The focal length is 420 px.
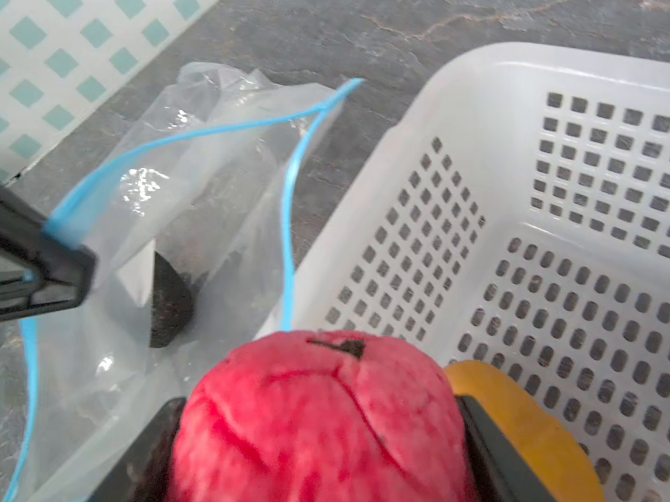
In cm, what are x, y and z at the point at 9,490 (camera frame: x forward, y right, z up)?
(32.7, -23.7, -16.0)

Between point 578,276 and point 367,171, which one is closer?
point 367,171

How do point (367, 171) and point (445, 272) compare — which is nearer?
point (367, 171)

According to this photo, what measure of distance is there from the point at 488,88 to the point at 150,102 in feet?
1.349

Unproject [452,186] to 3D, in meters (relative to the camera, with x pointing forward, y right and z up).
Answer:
(0.228, 0.063, 0.034)

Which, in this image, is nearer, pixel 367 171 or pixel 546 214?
pixel 367 171

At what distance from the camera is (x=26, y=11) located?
1.559 ft

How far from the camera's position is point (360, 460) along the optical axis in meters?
0.073

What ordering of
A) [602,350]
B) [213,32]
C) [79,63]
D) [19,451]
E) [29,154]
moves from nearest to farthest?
[602,350]
[19,451]
[213,32]
[79,63]
[29,154]

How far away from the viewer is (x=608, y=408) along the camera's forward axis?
0.739ft

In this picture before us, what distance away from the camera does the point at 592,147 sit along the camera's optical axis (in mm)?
201

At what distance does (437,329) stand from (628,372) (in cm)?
9.3

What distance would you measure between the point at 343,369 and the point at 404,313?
156 millimetres

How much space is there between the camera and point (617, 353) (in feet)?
0.757

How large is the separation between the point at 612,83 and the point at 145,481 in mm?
205

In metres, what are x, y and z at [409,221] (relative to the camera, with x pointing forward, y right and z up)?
(0.213, 0.037, 0.015)

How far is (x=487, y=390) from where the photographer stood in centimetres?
19.3

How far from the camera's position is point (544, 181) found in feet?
0.768

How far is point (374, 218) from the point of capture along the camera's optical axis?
197 millimetres

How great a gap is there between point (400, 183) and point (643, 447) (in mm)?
161

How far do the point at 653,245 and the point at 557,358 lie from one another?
7.2 cm

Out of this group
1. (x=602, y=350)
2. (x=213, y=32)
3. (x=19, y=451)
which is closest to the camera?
(x=602, y=350)

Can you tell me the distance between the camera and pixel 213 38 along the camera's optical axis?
482mm
